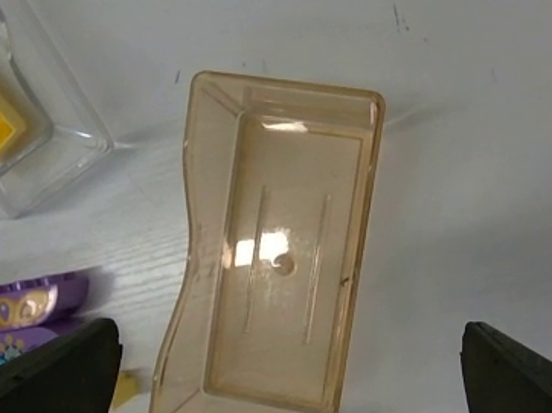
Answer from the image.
**Question:** If this photo were rotated a quarter turn anticlockwise, which part would the purple lego at 25,304 end up in, top or bottom?
**Answer:** bottom

**Question:** If a hand at the photo's centre retreats from the purple lego at 25,304, does it go right or left?
**Answer:** right

